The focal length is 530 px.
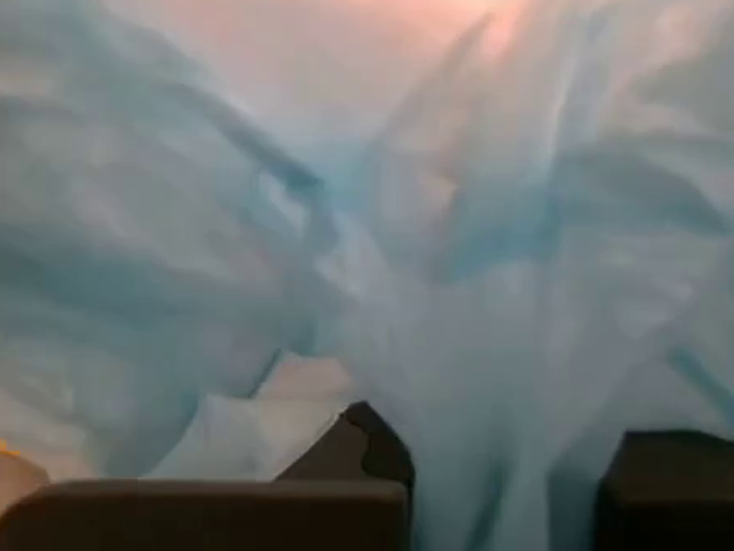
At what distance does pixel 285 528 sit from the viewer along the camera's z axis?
3.5cm

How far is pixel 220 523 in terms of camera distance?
35mm

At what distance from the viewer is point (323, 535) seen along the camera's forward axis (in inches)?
1.38

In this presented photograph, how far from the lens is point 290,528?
3.5cm

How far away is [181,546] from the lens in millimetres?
36

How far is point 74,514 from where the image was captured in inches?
1.40
